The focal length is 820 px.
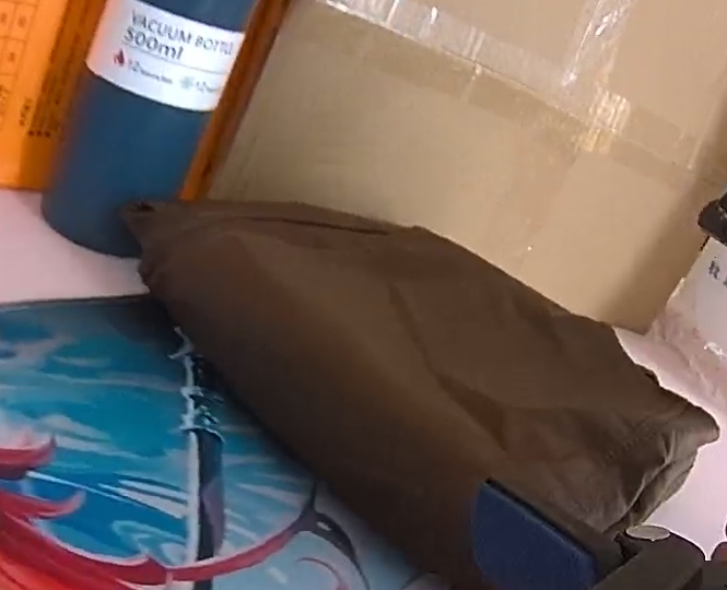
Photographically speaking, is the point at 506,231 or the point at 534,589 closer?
the point at 534,589

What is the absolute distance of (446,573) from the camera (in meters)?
0.24

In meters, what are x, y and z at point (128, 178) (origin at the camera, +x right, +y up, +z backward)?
(-0.105, 0.053, -0.356)

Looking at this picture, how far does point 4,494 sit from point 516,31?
39.1 centimetres

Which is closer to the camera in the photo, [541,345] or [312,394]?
[312,394]

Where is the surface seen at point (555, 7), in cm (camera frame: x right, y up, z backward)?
(12.3, 17.5, -47.3)

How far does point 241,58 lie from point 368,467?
264 millimetres

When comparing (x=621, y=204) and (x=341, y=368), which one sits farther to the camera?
(x=621, y=204)

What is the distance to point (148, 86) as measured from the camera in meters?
0.34

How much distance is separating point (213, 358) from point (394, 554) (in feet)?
0.33

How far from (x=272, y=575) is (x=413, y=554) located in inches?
1.95

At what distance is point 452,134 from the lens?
19.22 inches

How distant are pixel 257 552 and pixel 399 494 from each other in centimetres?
4.9

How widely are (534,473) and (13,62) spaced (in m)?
0.29

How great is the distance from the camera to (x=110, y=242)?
36.5cm

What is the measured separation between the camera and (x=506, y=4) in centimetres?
45.9

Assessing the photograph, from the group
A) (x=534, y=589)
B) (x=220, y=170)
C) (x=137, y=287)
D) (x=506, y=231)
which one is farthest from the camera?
(x=506, y=231)

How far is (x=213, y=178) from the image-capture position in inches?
17.58

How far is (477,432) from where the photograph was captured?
0.888 feet

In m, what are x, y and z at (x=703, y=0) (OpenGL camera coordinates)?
(0.251, 0.206, -0.524)

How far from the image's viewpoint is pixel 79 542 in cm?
20.2

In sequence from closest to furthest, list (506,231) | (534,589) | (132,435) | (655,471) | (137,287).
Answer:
(534,589), (132,435), (655,471), (137,287), (506,231)

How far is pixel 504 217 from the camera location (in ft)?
1.77
